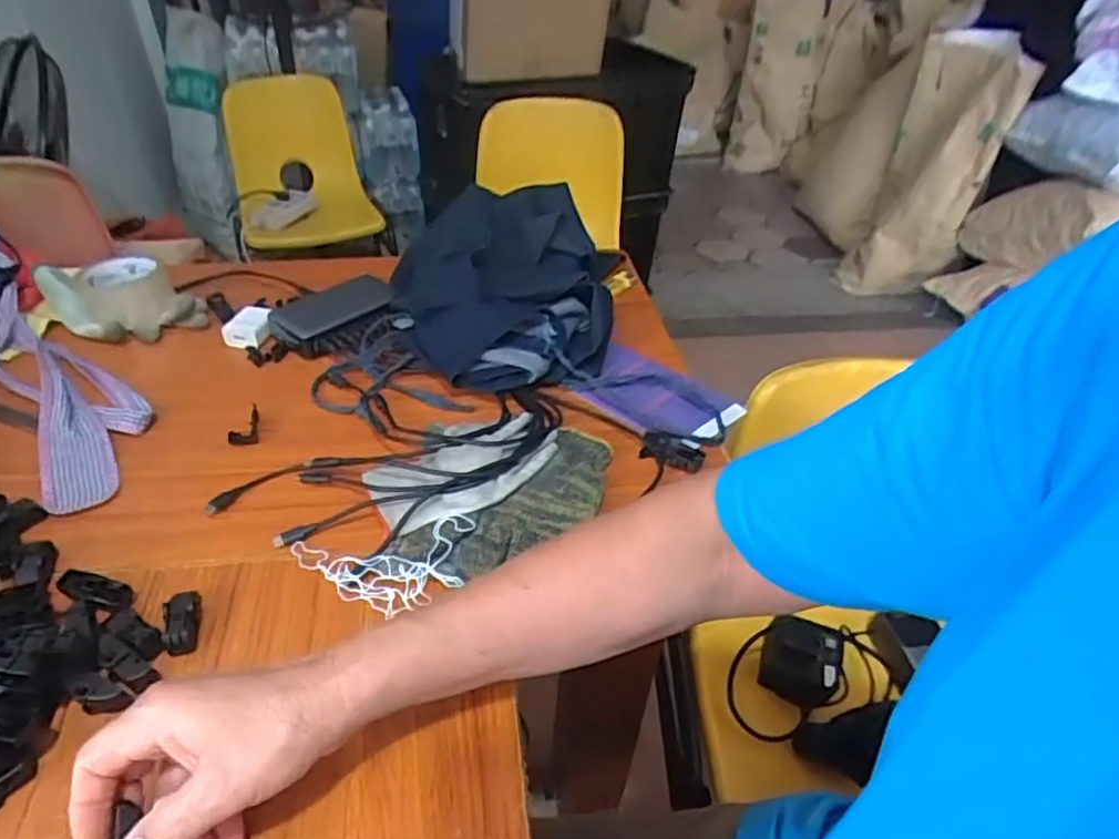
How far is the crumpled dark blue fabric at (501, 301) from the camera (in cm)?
72.3
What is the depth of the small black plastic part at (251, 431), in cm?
60.7
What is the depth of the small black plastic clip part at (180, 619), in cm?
45.1
